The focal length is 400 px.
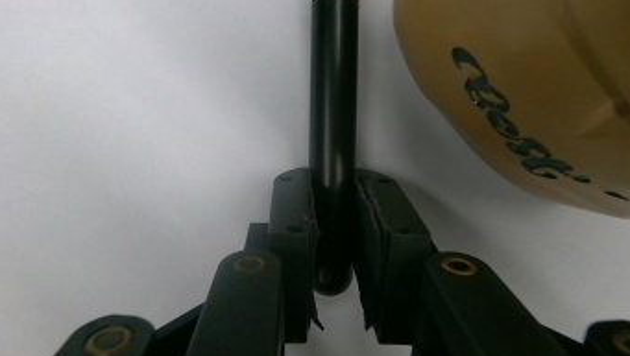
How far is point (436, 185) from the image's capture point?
0.111m

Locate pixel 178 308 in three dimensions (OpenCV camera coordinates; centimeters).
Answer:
(-3.8, 3.7, 10.9)

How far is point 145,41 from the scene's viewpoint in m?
0.108

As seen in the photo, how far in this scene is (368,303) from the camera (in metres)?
0.081

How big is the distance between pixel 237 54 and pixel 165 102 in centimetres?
2.4

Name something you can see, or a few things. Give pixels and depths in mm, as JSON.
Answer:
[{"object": "cup", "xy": [553, 78], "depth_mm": 59}, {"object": "brush handle", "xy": [331, 152], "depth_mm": 86}]

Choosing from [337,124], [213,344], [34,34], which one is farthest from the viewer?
[34,34]

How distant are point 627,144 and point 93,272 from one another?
120 mm

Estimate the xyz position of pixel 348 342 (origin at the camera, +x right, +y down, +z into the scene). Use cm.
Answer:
(0.9, 4.6, 11.1)

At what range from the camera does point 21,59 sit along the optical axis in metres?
0.106

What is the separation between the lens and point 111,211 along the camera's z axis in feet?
0.354

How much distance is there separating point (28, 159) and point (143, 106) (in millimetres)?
35

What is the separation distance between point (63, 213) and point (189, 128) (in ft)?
0.139

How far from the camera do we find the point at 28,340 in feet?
0.353

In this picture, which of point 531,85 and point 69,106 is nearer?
point 531,85

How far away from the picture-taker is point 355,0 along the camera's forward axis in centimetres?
8.6

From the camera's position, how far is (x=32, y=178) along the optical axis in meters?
0.107

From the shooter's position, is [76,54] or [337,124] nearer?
[337,124]
